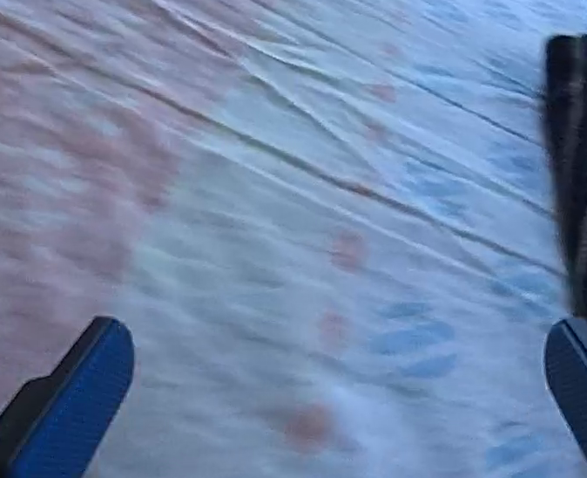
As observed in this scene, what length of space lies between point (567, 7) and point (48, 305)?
1.372 feet

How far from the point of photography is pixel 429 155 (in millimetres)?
221

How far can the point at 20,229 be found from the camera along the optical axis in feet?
0.460

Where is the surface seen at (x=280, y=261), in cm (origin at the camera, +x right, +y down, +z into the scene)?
(-0.4, 0.7, 17.0)

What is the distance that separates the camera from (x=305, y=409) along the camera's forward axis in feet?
0.482

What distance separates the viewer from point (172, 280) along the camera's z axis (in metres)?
0.153

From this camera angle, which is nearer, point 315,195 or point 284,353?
point 284,353

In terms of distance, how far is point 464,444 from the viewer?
0.156m

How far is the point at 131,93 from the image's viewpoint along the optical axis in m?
0.179

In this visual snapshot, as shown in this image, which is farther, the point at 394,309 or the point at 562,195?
the point at 562,195

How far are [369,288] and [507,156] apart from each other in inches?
4.55

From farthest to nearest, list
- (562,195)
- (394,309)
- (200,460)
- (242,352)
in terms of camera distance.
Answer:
(562,195)
(394,309)
(242,352)
(200,460)

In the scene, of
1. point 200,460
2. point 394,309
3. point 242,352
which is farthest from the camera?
point 394,309

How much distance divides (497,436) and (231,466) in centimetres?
8.9

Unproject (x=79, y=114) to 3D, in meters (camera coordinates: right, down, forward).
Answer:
(-0.073, -0.040, 0.167)

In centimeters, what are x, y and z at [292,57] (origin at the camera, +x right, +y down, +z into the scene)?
(-0.1, -7.9, 22.2)

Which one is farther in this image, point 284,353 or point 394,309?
point 394,309

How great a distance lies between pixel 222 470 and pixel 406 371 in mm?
67

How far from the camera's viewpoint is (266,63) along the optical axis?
21.5 centimetres

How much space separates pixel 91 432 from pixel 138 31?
158mm

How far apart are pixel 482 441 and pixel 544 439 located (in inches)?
1.12

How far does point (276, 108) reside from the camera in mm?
204

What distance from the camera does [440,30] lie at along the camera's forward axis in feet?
0.907
